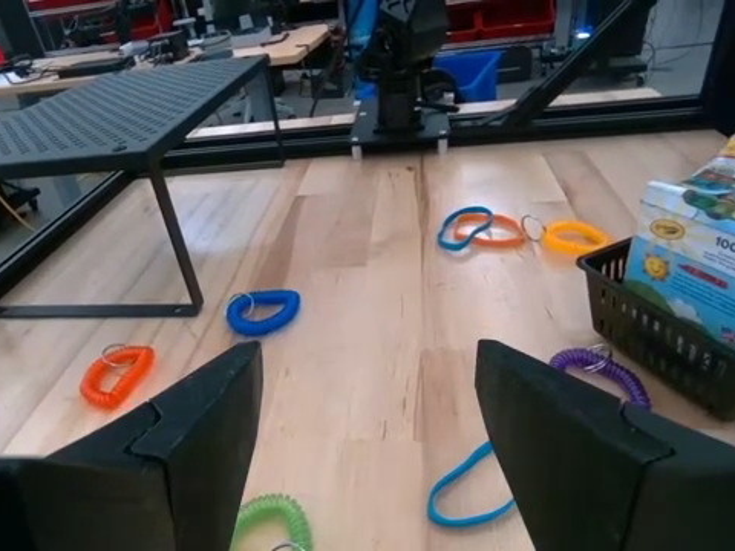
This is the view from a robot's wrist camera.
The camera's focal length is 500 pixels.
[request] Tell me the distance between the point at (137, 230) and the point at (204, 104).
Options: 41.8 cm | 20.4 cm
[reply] 20.4 cm
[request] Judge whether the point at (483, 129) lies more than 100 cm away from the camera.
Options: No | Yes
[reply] No
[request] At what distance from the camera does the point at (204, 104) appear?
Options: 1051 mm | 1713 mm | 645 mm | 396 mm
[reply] 396 mm
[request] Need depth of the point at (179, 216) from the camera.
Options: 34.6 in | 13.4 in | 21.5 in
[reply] 21.5 in
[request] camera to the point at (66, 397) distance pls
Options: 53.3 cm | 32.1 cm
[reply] 32.1 cm
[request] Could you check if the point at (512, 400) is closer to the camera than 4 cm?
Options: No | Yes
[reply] No
